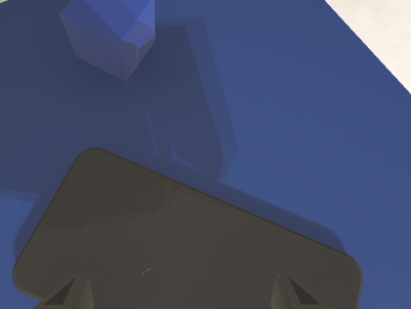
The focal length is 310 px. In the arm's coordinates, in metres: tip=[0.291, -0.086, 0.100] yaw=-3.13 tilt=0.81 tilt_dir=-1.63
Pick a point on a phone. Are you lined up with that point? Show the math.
Phone: pixel (180, 271)
Where the gripper would land if lowered straight down: (178, 284)
Offset right in the picture ≈ 0.001 m
Offset up in the picture ≈ 0.005 m
Picture right, in the arm's axes = (cos(yaw), sin(yaw)) = (cos(-3.13), sin(-3.13)) = (-1.000, -0.012)
Picture up, in the arm's axes = (-sin(yaw), cos(yaw)) = (0.012, -1.000)
Move = offset right · picture right + offset up · picture up = 0.001 · (-1.000, -0.012) + 0.005 · (0.012, -1.000) = (-0.001, -0.005) m
Target = tip + move = (0.291, -0.086) + (-0.001, -0.005) = (0.290, -0.091) m
Distance to move = √((-0.001)² + (-0.005)²) = 0.005 m
Lined up (within 0.02 m)? 0.005 < 0.02, so yes
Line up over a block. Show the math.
Block: pixel (111, 24)
Where the gripper would land if lowered straight down: (178, 284)
Offset right in the picture ≈ -0.034 m
Offset up in the picture ≈ 0.116 m
Picture right, in the arm's axes = (cos(yaw), sin(yaw)) = (cos(-3.13), sin(-3.13)) = (-1.000, -0.012)
Picture up, in the arm's axes = (-sin(yaw), cos(yaw)) = (0.012, -1.000)
Move = offset right · picture right + offset up · picture up = -0.034 · (-1.000, -0.012) + 0.116 · (0.012, -1.000) = (0.035, -0.116) m
Target = tip + move = (0.291, -0.086) + (0.035, -0.116) = (0.326, -0.202) m
Distance to move = √(0.035² + (-0.116)²) = 0.121 m
Already lined up (within 0.02 m)? 0.121 ≥ 0.02, so no
